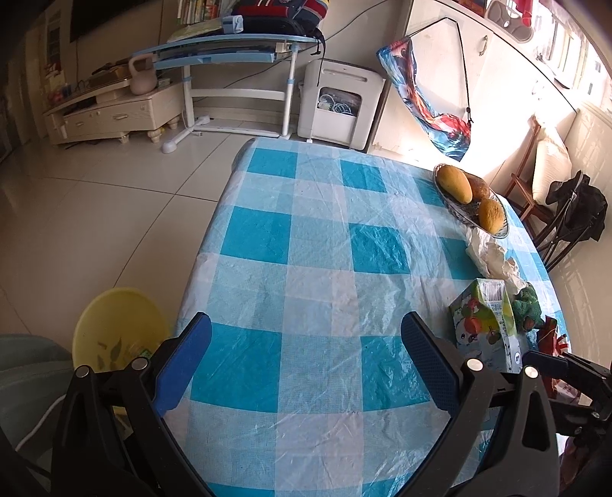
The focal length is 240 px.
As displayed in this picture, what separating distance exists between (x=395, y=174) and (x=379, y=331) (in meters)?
0.223

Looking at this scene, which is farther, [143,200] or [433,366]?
[143,200]

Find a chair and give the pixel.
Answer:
[523, 190]

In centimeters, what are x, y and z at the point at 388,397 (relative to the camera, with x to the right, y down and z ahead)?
(5.8, 10.3, 13.1)

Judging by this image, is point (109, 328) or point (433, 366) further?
point (109, 328)

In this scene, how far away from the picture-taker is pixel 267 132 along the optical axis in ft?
3.801

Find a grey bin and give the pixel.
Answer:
(31, 375)

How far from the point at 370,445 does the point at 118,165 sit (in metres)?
1.435

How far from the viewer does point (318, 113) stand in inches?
39.58

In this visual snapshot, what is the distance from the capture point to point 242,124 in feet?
4.016

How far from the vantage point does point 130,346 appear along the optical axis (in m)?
0.389

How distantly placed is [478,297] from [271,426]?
0.574 ft

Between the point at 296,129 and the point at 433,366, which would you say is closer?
the point at 433,366

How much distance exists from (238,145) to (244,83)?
423 mm

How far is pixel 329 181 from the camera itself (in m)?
0.263

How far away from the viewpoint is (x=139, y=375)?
57mm

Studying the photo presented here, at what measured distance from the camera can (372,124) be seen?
103.1 cm

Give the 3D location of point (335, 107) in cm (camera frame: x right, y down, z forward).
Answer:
(14.9, -67.8, 98.2)

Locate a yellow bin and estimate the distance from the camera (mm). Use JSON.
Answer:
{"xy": [115, 337], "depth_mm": 343}

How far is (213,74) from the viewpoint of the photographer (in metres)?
1.047
